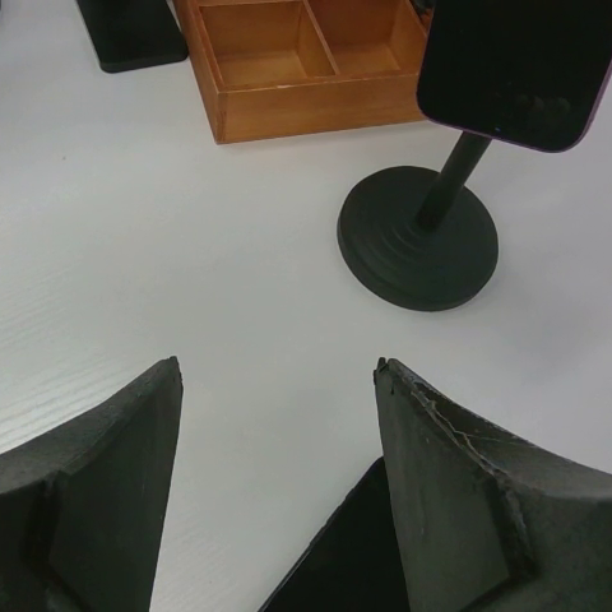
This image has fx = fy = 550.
Measured at the fingertips, my distance to the phone at (522, 54) is 15.5 cm.
